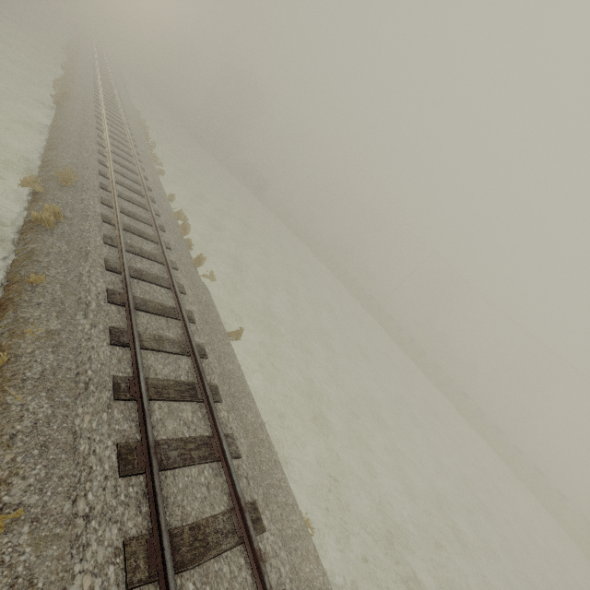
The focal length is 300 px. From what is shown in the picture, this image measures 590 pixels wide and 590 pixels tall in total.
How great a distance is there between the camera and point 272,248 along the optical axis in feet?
98.4

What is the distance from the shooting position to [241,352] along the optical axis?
39.5 feet

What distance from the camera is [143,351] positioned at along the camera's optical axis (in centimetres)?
691

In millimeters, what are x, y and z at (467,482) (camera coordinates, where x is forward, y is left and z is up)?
(16953, -9933, -10781)

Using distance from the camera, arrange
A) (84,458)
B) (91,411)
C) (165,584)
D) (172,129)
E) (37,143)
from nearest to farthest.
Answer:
(165,584), (84,458), (91,411), (37,143), (172,129)

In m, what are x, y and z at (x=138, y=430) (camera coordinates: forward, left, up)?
(5.43, 2.88, -2.50)

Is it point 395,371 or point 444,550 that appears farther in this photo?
point 395,371

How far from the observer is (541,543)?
17.2 m

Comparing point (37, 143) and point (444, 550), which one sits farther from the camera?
point (37, 143)

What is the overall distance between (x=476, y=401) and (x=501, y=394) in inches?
1258

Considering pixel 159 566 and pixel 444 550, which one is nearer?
pixel 159 566

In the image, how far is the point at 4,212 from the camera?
8969 mm

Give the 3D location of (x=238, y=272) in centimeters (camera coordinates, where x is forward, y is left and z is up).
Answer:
(1870, 359, 143)

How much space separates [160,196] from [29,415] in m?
14.0

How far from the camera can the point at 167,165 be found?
88.6 ft

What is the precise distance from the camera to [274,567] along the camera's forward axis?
17.1 feet

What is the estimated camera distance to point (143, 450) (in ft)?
16.9

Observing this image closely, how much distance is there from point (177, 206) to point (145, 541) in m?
20.0

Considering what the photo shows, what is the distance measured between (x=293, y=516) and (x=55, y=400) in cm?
525

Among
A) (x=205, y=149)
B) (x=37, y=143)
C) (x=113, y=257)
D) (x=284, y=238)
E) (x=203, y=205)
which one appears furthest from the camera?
(x=205, y=149)
